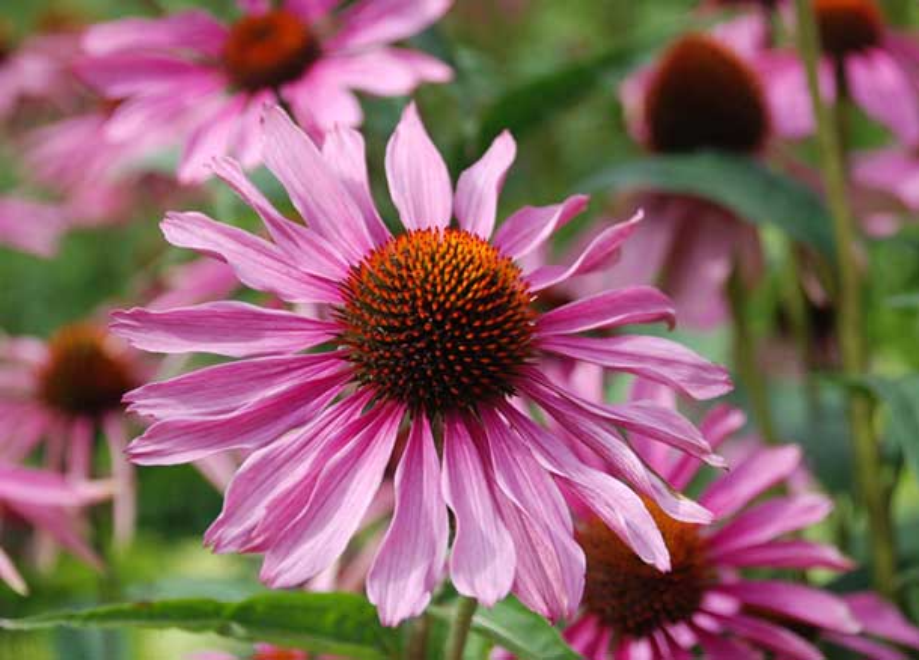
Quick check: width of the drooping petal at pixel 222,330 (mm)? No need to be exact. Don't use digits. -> eight millimetres
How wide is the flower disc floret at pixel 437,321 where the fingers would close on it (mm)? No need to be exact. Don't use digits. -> thirty millimetres
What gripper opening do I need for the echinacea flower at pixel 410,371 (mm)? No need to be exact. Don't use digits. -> ninety-four millimetres
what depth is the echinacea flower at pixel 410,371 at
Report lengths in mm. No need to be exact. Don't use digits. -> three hundred twelve millimetres
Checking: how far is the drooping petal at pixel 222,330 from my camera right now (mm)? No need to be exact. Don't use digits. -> three hundred millimetres
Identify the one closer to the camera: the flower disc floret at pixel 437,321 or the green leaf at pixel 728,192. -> the flower disc floret
